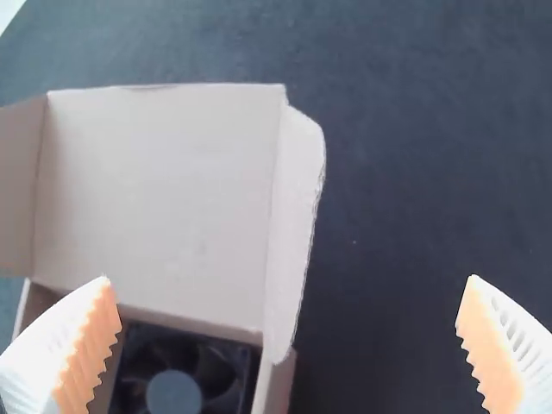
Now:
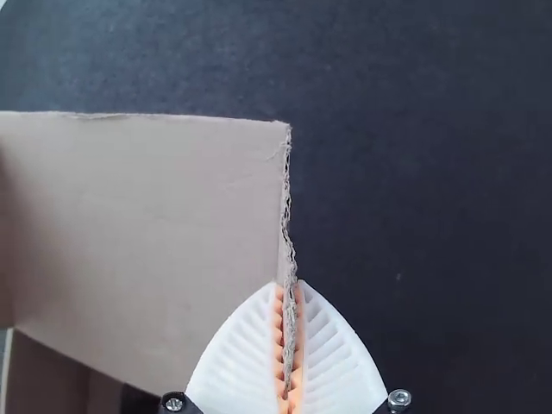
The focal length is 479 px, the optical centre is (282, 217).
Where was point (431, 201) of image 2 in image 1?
[378, 184]
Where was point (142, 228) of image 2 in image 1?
[166, 169]
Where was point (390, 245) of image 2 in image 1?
[346, 218]
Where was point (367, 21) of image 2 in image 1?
[325, 53]
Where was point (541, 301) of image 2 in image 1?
[478, 257]
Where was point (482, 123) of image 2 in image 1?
[418, 125]
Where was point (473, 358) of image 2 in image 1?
[423, 304]
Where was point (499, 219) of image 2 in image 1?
[436, 195]
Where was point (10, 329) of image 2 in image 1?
[29, 279]
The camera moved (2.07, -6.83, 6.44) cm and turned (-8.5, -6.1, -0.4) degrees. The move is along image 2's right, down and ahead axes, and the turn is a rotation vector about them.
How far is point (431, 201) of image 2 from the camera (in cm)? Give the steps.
In image 1: (378, 184)
Lens distortion: too large to triangulate
Depth by eye ~ 28.6 cm
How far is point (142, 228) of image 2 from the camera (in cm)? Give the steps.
In image 1: (166, 169)
Lens distortion: too large to triangulate
Depth by eye ~ 18.7 cm
